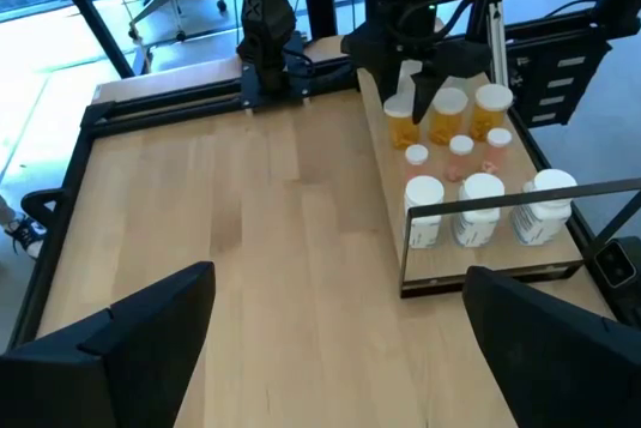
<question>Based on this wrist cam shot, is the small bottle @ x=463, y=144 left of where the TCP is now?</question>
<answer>No</answer>
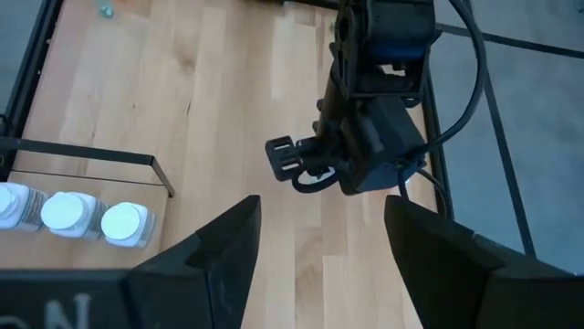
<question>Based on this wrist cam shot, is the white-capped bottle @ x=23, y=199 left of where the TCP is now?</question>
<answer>Yes</answer>
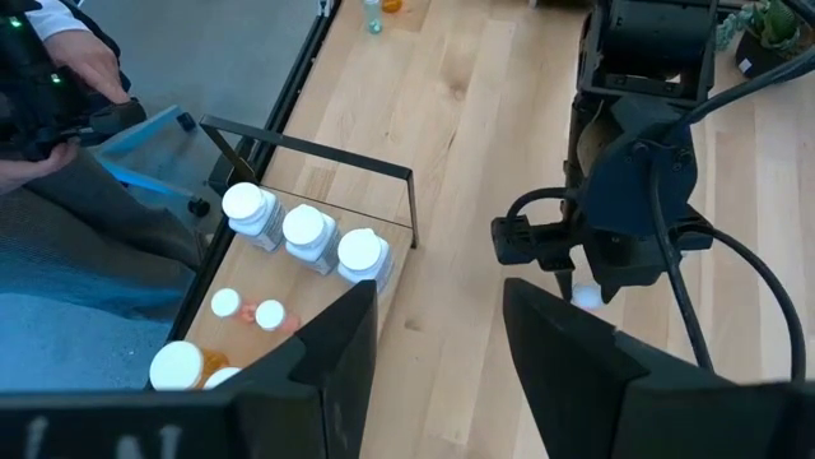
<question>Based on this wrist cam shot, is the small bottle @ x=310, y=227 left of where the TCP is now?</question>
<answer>Yes</answer>
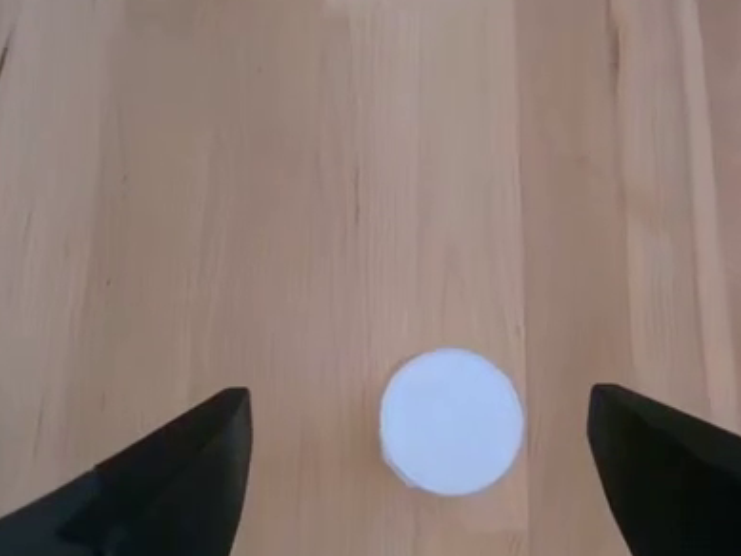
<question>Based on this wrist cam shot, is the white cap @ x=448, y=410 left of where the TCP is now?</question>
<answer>No</answer>
